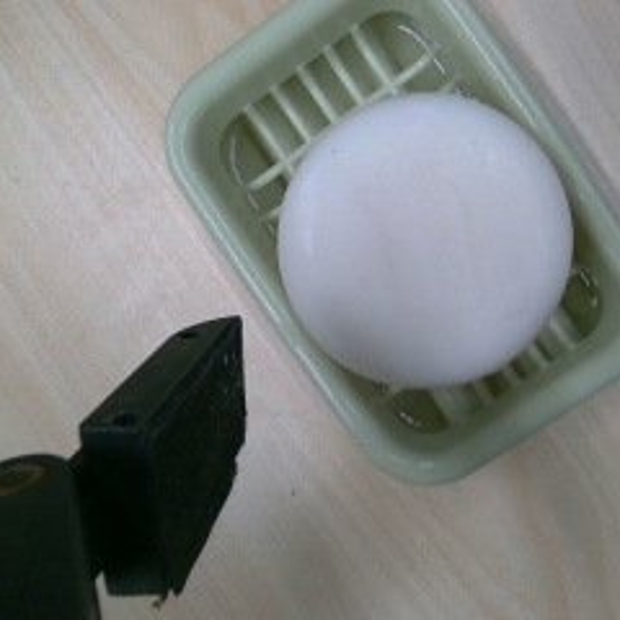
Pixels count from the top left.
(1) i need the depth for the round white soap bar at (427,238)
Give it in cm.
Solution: 12 centimetres
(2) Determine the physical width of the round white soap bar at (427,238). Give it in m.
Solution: 0.06 metres
